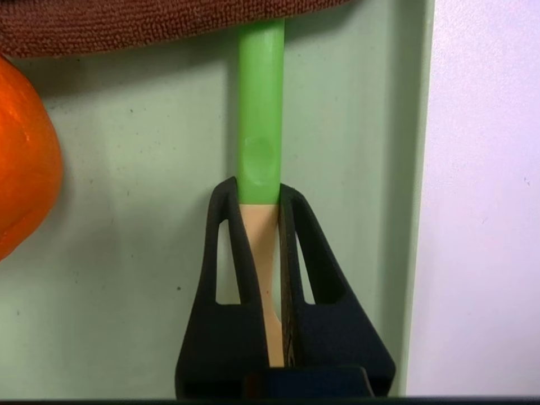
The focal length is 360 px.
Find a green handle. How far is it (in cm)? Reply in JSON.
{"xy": [261, 35], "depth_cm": 10.3}
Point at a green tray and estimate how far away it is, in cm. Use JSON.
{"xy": [64, 328], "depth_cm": 14.8}
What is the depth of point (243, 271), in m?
0.09
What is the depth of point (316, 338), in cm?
7.0
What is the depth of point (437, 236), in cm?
13.9
